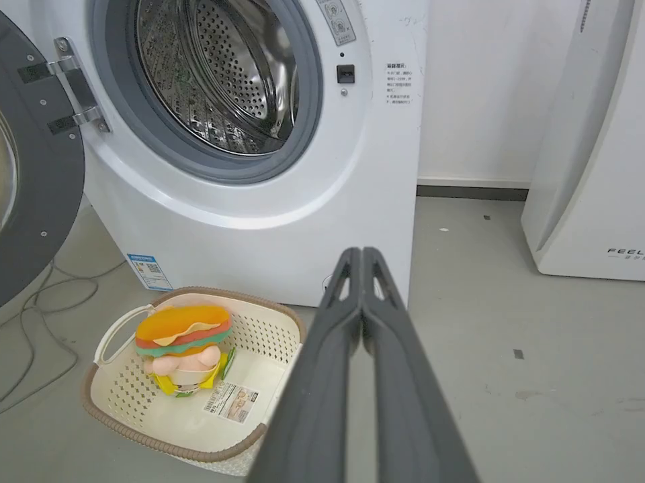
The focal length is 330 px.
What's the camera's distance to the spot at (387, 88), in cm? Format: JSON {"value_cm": 39.3}
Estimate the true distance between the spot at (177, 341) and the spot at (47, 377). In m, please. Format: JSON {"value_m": 0.380}
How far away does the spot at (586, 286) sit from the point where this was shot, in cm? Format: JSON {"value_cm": 68.0}
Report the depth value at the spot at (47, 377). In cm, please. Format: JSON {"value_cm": 69.9}
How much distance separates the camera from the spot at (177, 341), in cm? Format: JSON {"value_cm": 54.1}
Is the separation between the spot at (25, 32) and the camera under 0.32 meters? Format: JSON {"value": false}
